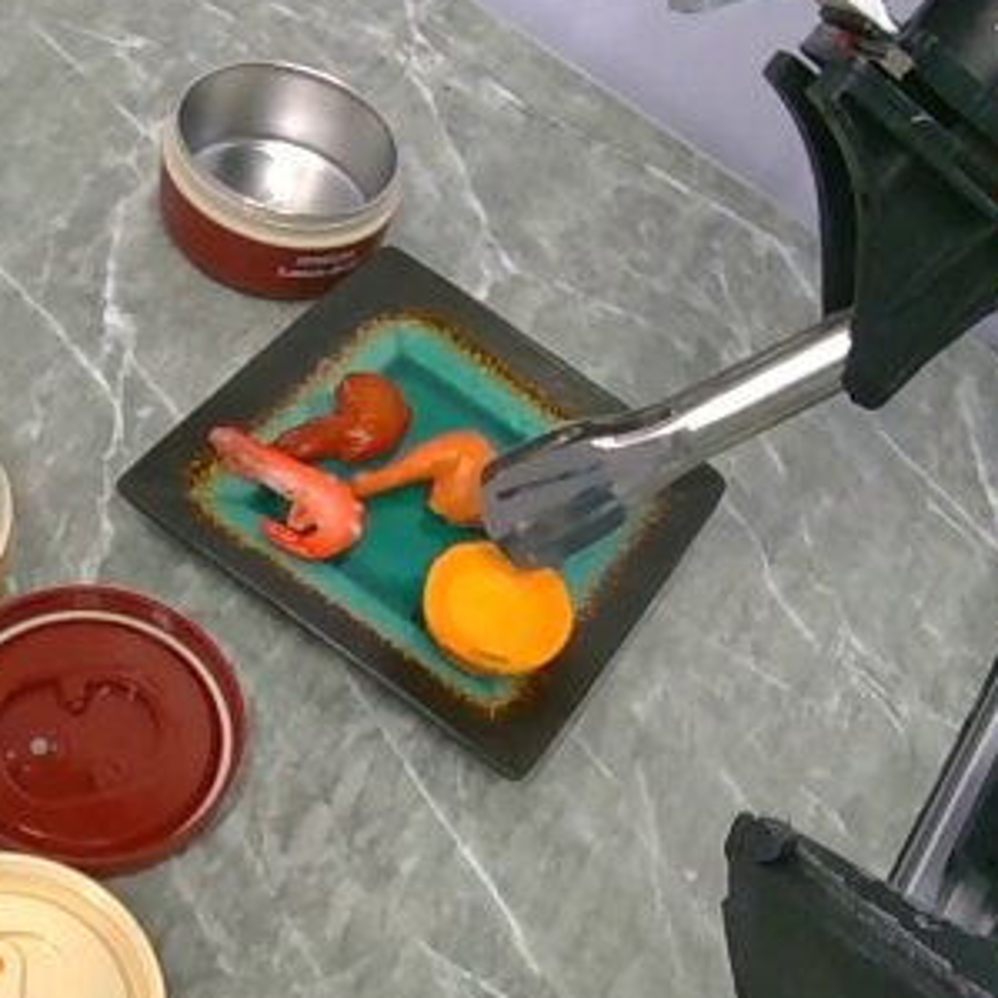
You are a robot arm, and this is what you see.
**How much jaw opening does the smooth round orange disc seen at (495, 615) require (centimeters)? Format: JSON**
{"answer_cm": 6.0}

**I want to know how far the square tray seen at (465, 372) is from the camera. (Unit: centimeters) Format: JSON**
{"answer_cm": 63.1}

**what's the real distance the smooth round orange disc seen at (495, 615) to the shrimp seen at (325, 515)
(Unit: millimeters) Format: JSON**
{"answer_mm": 87}

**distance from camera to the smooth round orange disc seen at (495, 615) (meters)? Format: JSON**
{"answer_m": 0.534}

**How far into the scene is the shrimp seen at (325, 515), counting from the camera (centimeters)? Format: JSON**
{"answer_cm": 56.0}

